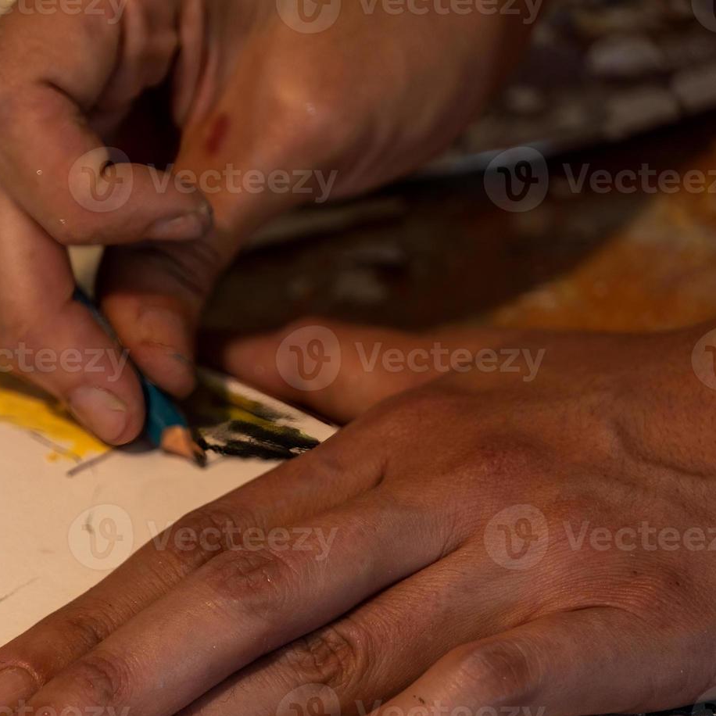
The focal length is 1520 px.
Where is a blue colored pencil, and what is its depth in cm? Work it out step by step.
Location: (157, 408)
Edges: (76, 286), (201, 465)
Size in pixels = sqrt((201 - 76)^2 + (465 - 286)^2) = 218 px
True size ≈ 5.2 cm
Depth = focal length * true size / size in pixels = 1520 * 5.2 / 218 = 36.3 cm
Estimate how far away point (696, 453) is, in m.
0.332
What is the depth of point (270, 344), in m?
0.401
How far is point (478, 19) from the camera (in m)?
0.403
